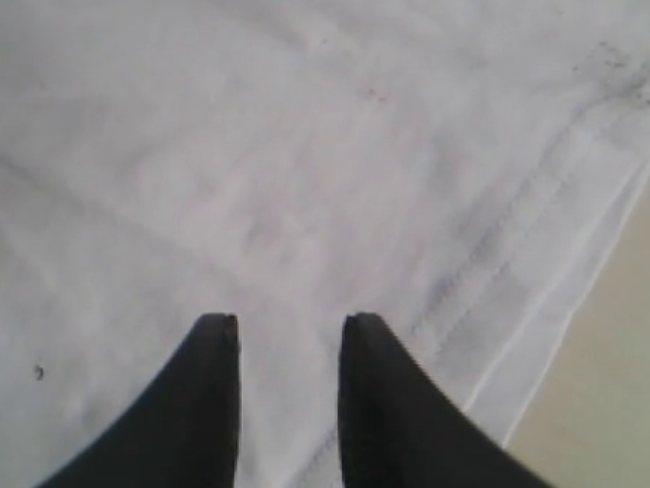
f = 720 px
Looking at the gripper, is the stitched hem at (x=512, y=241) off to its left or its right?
The stitched hem at (x=512, y=241)? right.

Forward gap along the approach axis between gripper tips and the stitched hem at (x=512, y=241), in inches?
Approximately 2.4 inches.

